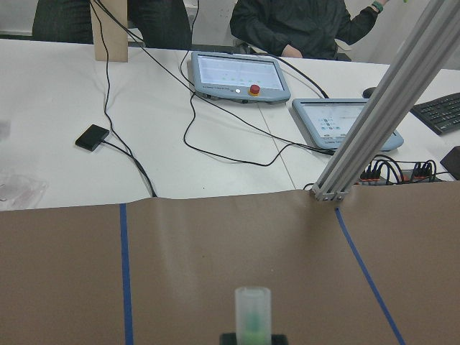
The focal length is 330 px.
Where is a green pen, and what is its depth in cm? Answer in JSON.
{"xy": [253, 316], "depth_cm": 14.6}
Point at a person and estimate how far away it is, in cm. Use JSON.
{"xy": [302, 25], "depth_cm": 154.0}
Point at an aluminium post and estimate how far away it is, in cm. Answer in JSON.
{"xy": [381, 108], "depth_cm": 49.4}
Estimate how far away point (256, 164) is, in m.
0.852
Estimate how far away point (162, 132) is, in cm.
85.7
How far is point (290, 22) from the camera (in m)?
1.541
